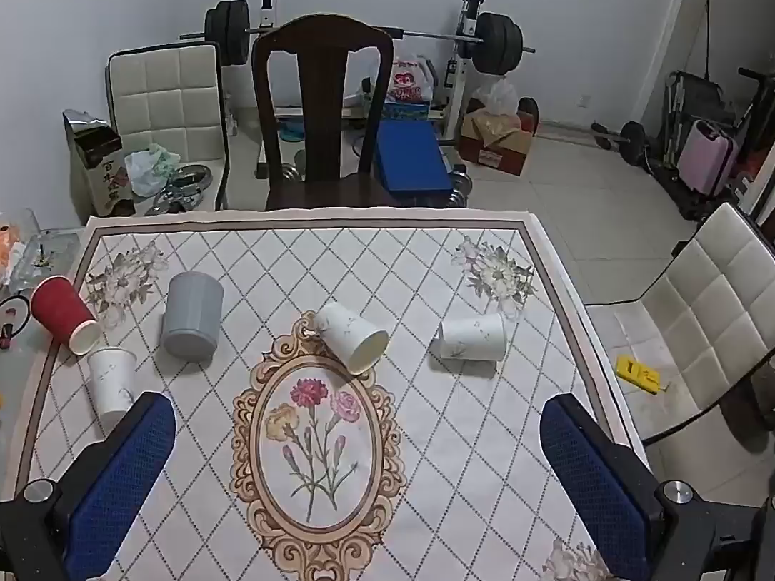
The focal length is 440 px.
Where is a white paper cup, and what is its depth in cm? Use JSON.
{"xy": [353, 338], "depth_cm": 56.8}
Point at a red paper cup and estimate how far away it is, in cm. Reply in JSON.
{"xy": [56, 305], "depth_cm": 55.3}
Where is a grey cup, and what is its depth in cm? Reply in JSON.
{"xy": [191, 322], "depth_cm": 55.3}
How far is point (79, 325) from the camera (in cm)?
55.3
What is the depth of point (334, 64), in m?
1.23
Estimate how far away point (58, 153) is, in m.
1.00
